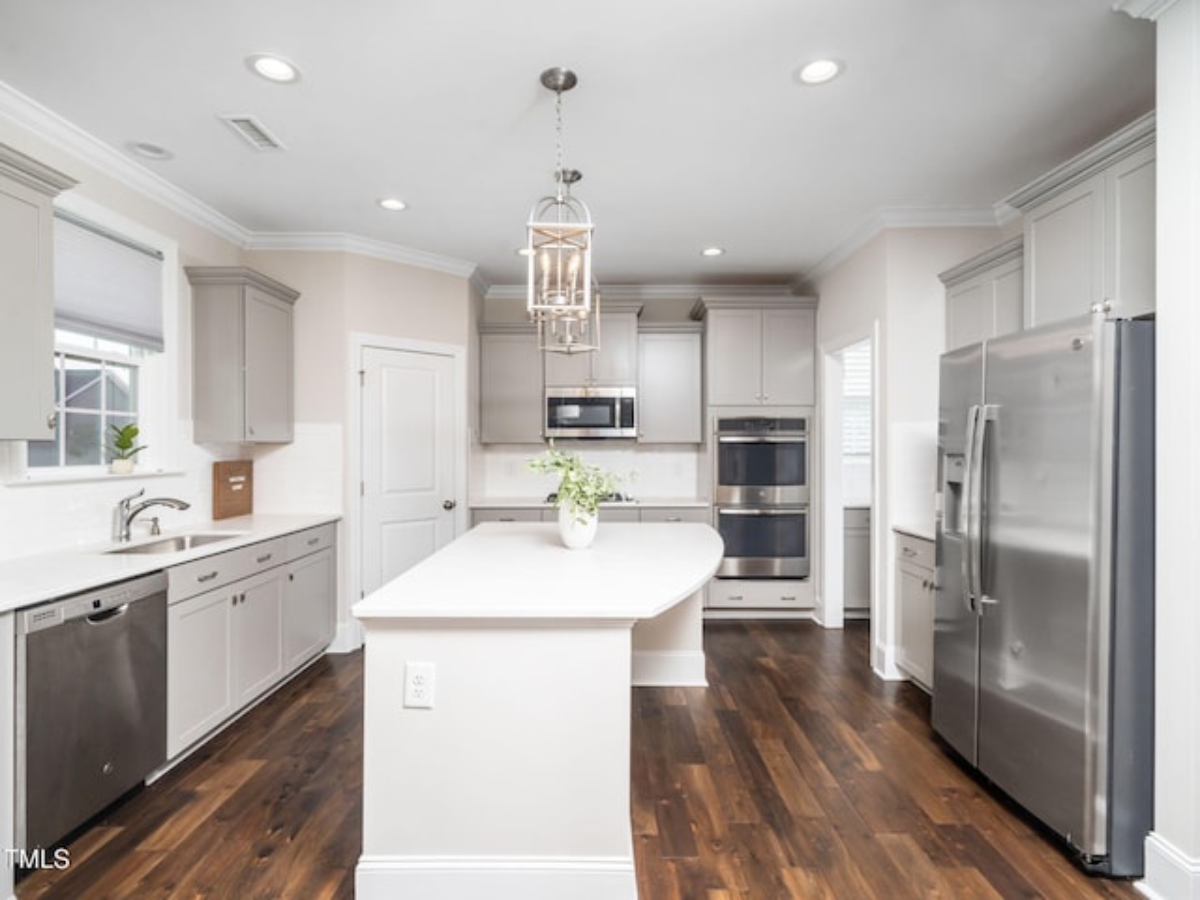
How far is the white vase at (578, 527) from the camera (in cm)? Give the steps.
Edges: (569, 505), (569, 549)
Actual size: about 18.2 cm
Size in pixels = 549 - 505 = 44 px
Focal length: about 620 px
Distance = focal length * actual size / size in pixels = 620 * 18.2 / 44 = 256.5 cm
